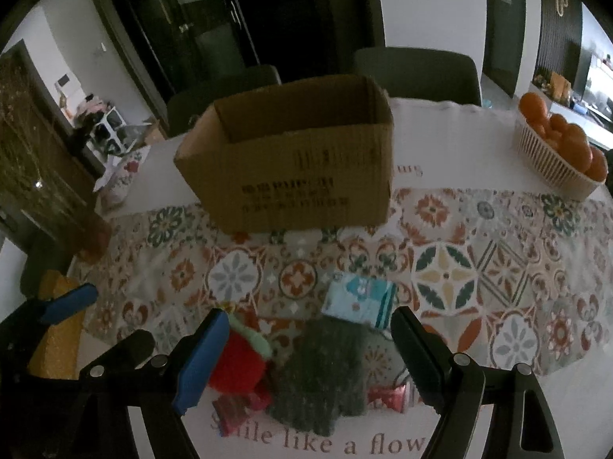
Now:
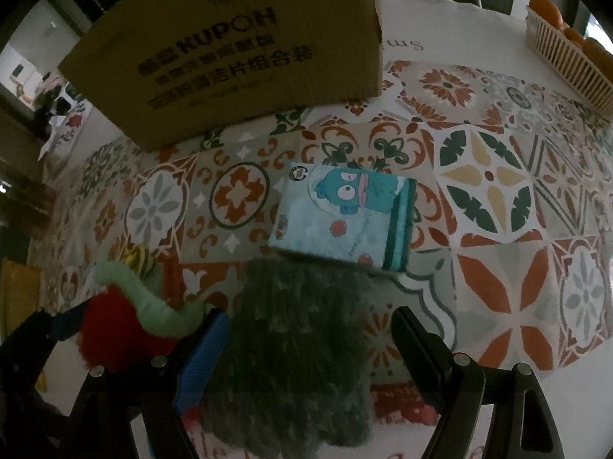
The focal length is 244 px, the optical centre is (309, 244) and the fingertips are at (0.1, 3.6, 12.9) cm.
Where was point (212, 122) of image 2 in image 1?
[278, 226]
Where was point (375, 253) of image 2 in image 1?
[372, 320]
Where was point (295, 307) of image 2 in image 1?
[332, 342]
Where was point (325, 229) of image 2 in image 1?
[349, 307]
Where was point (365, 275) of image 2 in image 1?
[367, 330]
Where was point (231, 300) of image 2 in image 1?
[291, 339]
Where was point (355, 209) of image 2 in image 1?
[364, 298]
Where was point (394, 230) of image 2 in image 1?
[382, 309]
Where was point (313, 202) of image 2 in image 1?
[345, 293]
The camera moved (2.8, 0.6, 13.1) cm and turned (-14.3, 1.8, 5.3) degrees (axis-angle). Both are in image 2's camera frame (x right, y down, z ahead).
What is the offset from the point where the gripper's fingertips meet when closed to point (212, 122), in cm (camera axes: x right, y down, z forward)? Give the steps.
Same point in image 1: (278, 226)
Lens distortion: too large to triangulate
Depth ~ 17.9 cm
Right of the camera ~ -8.3 cm
Down from the camera ~ -10.5 cm
From the fingertips = (right, down, depth) - fingertips = (-8.3, -10.5, 17.9) - (0.1, 3.6, 12.9) = (-8.4, -14.1, 5.0) cm
Is that point where the fingertips would close? no
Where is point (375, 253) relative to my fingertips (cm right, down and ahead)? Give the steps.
Same point in image 1: (372, 320)
Lens distortion: too large to triangulate
Depth ~ 11.0 cm
Right of the camera = (x - centre x) * depth / focal length = (375 - 309) * 11.0 / 244 = 3.0 cm
Down from the camera = (y - centre y) * depth / focal length = (253 - 244) * 11.0 / 244 = 0.4 cm
From the fingertips = (right, down, depth) - fingertips = (3.0, 0.4, 11.0) - (0.1, 3.6, 12.9) = (2.9, -3.2, -1.9) cm
Is that point where the fingertips would close? no
